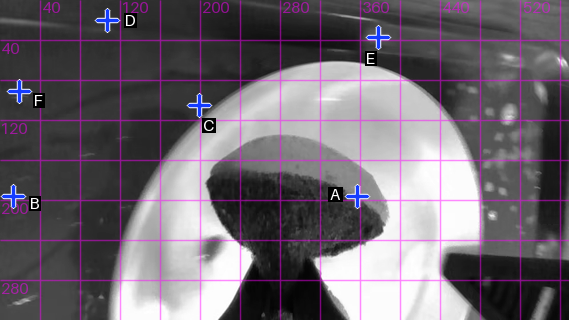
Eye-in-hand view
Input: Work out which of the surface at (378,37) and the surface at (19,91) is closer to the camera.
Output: the surface at (19,91)
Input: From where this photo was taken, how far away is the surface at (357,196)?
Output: 3.2 inches
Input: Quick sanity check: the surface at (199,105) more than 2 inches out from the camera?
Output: yes
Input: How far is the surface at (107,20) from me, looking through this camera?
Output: 4.0 inches
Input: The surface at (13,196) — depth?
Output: 3.8 inches
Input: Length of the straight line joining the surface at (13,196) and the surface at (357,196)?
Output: 4.4 inches
